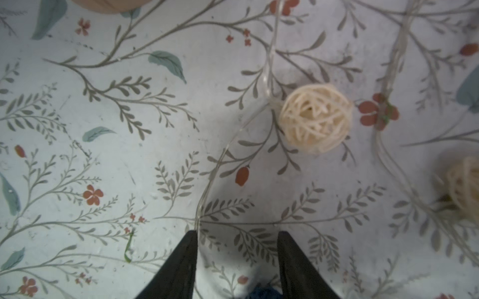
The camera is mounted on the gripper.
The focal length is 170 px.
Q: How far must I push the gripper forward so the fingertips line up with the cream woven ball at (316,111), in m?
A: Approx. 0.007 meters.
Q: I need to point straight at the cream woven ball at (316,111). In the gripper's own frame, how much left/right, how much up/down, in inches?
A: 1.3 inches right; 2.7 inches up.
